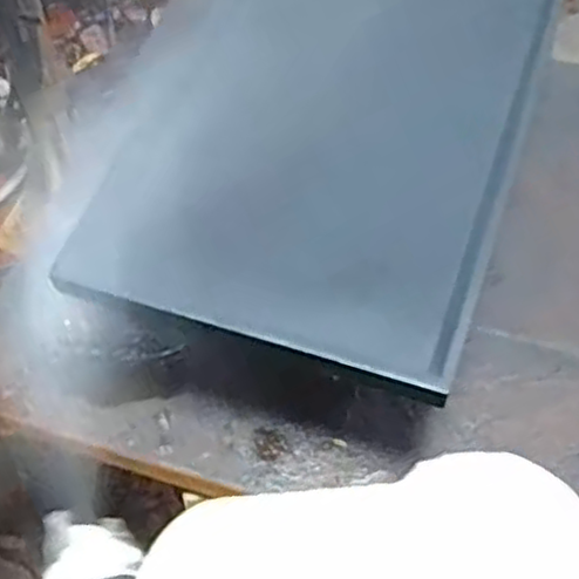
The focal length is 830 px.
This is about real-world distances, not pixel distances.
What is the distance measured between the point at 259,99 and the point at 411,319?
0.694ft

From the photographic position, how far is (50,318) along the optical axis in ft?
2.223

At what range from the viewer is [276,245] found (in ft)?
1.690

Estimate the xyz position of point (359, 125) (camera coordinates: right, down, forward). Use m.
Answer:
(0.048, -0.111, 0.562)

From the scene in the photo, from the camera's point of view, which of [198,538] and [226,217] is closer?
[198,538]

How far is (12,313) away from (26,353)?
1.48 inches

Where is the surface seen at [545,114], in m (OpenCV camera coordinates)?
(0.249, -0.170, 0.798)

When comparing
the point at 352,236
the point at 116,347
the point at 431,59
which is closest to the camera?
the point at 352,236

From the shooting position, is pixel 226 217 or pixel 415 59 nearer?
pixel 226 217

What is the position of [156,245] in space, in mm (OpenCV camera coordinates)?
(-81, -27, 511)

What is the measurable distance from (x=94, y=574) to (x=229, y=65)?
39.2 centimetres

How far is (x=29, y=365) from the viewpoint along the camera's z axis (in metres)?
0.666

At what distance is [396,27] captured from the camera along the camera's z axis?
60.0cm

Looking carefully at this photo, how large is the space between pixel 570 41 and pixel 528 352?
1.549 ft

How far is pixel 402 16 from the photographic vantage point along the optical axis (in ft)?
1.985

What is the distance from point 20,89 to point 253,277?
25.25 inches

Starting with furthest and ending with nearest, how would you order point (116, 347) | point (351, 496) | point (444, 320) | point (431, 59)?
1. point (116, 347)
2. point (431, 59)
3. point (444, 320)
4. point (351, 496)

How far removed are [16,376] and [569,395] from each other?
1.429 feet

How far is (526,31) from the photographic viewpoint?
1.954 ft

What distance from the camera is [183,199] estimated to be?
538 millimetres

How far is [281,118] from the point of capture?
1.880 ft

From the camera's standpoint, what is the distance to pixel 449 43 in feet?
1.934
